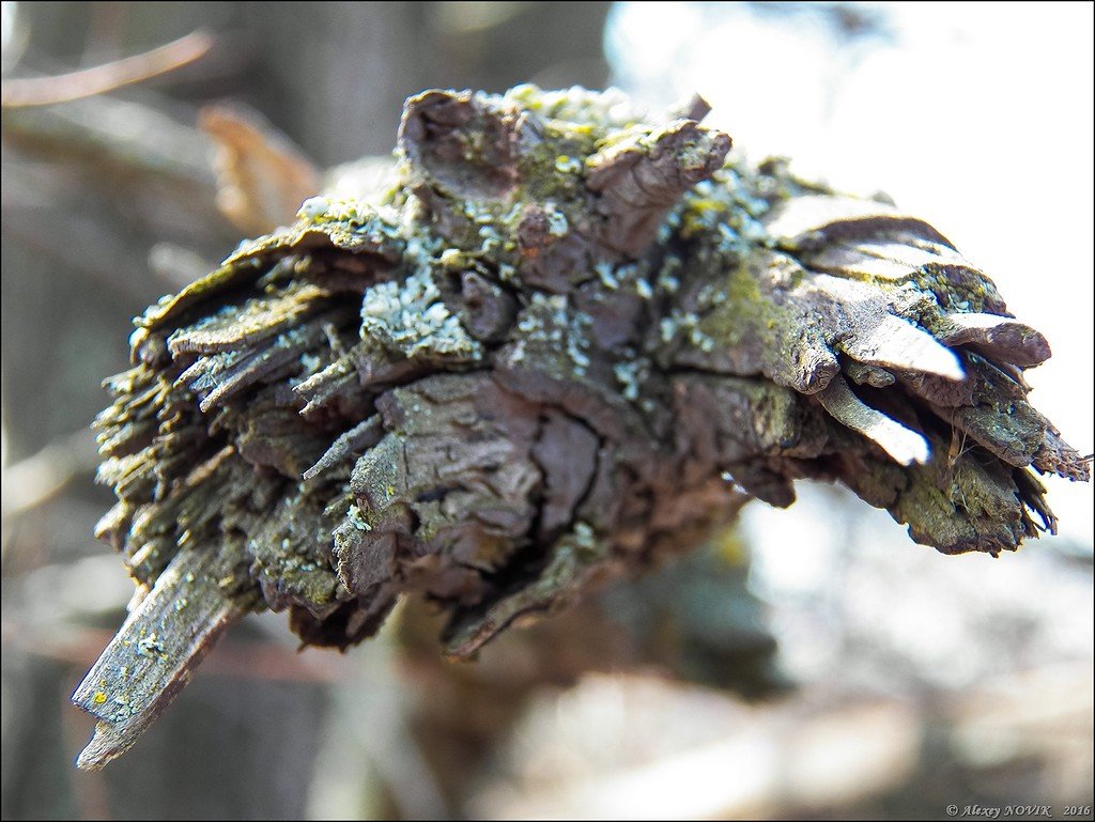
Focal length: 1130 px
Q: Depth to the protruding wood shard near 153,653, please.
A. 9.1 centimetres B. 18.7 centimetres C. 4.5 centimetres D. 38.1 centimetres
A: A. 9.1 centimetres
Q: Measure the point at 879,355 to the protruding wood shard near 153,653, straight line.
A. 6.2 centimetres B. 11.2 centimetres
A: A. 6.2 centimetres
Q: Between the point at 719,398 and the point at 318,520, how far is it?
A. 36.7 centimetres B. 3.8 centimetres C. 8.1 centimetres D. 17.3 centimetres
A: B. 3.8 centimetres
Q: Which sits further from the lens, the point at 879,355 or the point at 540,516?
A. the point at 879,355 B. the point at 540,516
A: B. the point at 540,516
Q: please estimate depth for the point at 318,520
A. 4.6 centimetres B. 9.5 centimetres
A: B. 9.5 centimetres
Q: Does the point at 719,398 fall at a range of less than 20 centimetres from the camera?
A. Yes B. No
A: A. Yes
